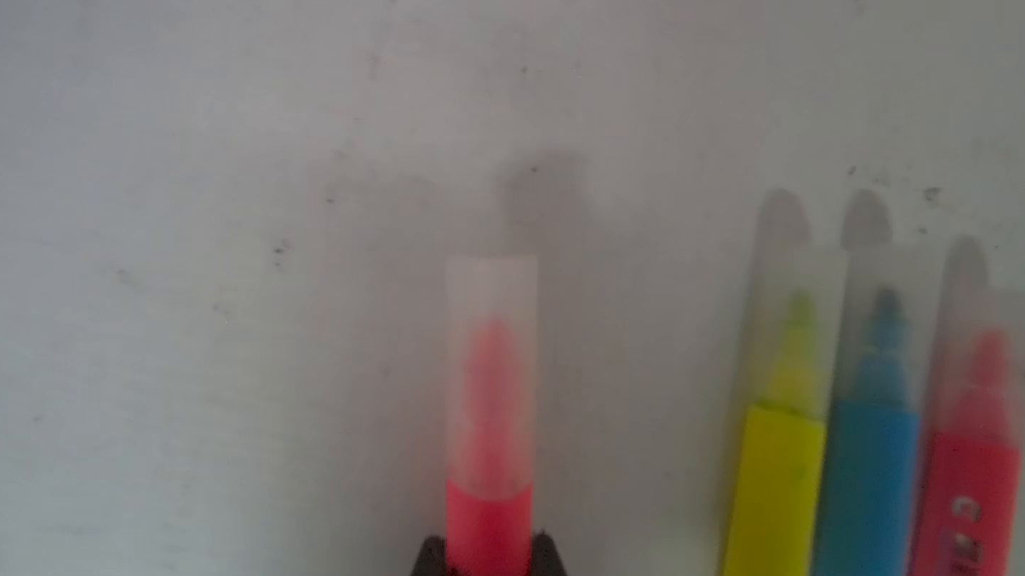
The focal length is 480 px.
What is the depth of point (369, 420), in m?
0.096
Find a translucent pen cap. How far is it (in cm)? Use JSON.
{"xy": [798, 289], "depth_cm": 11.5}
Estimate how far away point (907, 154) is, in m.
0.123
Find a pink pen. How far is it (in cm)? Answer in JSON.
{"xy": [497, 519], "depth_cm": 7.7}
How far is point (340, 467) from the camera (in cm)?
9.5
